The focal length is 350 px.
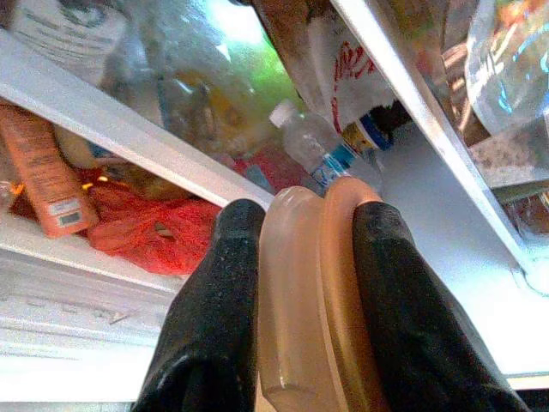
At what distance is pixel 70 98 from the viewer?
20.1cm

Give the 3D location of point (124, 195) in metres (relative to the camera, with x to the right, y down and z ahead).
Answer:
(-0.178, -0.013, 0.405)

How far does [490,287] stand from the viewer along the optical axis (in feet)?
1.46

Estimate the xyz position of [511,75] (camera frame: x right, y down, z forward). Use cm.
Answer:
(10.7, -6.0, 15.9)

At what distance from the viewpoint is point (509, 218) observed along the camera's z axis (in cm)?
37.2

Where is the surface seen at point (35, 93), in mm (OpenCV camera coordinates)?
(-132, -61, 188)

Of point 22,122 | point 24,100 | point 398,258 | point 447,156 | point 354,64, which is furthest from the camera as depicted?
point 354,64

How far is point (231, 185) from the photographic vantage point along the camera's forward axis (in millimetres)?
295

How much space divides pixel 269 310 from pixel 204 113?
14.31 inches

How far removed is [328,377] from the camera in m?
0.07

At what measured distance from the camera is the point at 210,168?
28.0 cm

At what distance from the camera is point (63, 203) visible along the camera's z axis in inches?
13.85

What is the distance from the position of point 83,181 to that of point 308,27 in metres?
0.29

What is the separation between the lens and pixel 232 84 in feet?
1.30

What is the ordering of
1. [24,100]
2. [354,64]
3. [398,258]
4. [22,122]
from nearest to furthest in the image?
[398,258] < [24,100] < [22,122] < [354,64]

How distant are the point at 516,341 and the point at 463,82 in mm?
391

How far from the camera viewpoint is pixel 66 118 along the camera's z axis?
7.85 inches

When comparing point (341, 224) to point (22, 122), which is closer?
point (341, 224)

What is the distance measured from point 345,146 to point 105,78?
24.6 cm

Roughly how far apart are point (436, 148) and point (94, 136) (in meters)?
0.22

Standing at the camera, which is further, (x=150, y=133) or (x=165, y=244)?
(x=165, y=244)

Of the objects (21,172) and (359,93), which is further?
(359,93)
